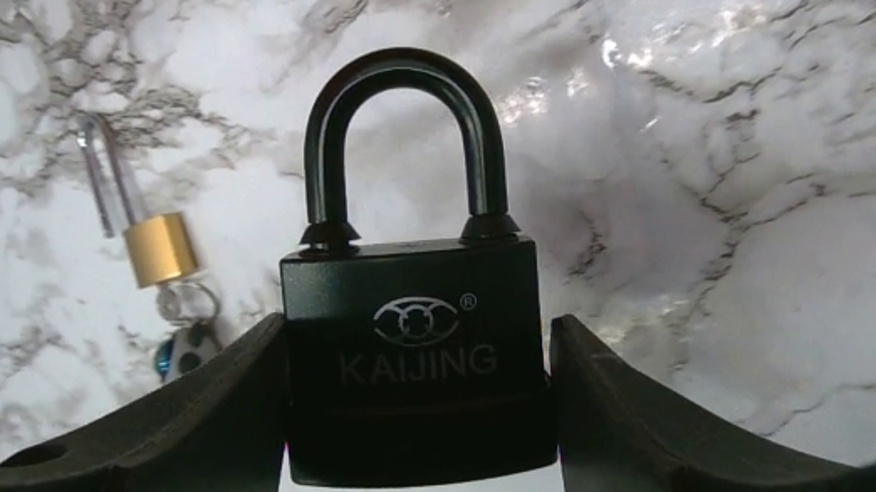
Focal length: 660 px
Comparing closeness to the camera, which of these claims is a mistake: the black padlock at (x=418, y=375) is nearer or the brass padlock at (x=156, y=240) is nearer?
the brass padlock is nearer
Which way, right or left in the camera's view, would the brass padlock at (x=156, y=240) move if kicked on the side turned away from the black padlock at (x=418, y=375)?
right
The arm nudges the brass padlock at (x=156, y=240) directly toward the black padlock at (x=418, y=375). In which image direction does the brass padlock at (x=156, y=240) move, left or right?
right
